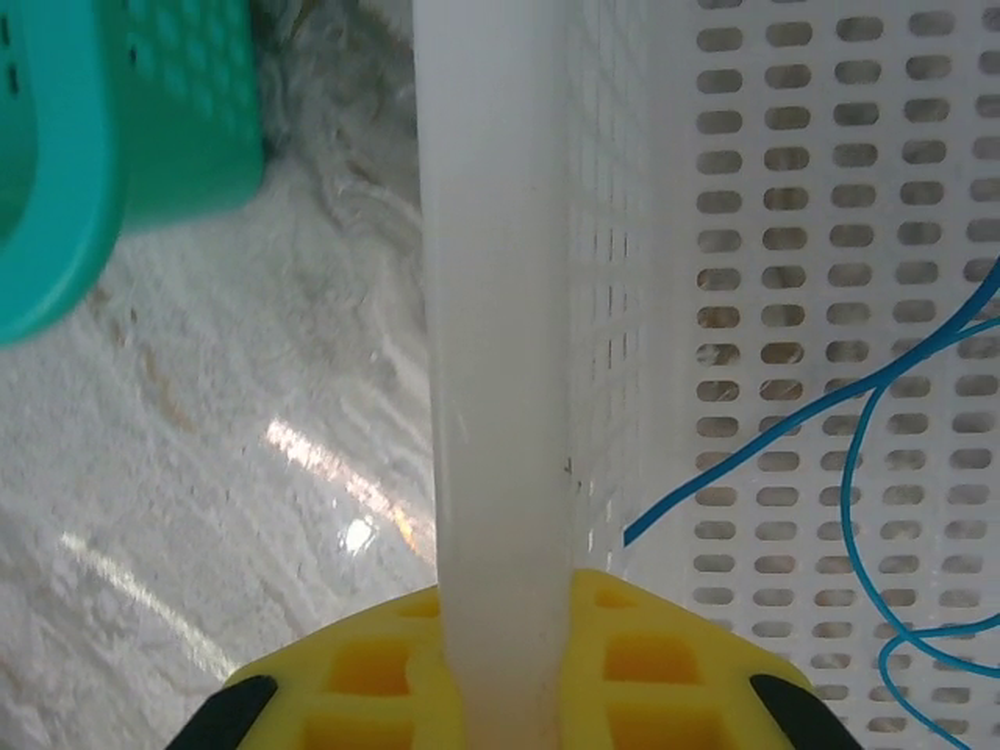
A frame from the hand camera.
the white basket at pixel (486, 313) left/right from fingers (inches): 0.1 left
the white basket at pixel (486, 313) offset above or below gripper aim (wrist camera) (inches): 2.0 up
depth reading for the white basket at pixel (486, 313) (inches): 2.4
